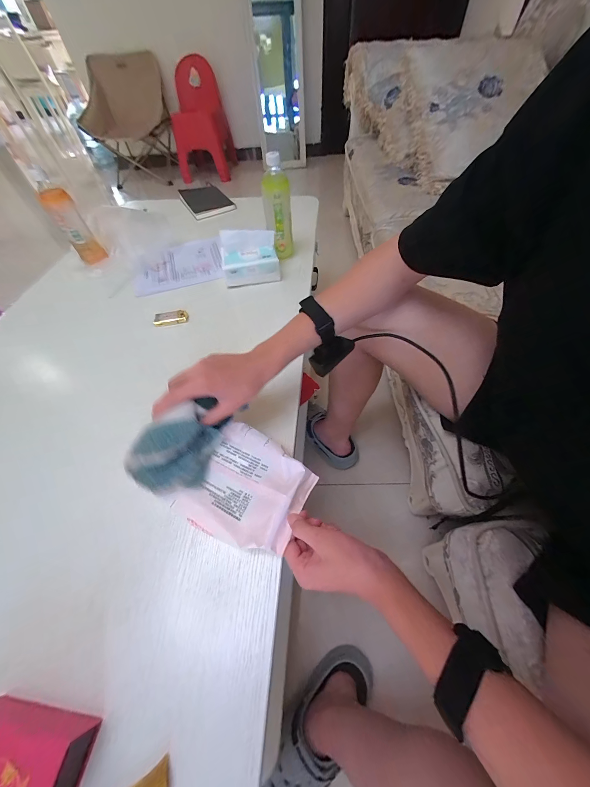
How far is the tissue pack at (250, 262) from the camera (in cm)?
63.8
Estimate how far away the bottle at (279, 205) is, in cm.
64.1
